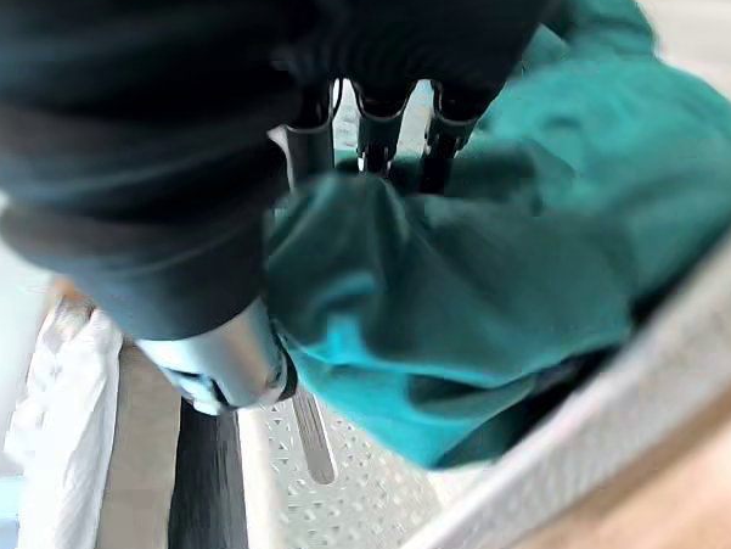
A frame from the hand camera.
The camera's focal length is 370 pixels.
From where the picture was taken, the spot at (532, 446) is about 5.6 inches away.
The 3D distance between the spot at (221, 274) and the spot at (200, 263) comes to 0.2 inches.
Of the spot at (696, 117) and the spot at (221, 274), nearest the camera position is the spot at (221, 274).
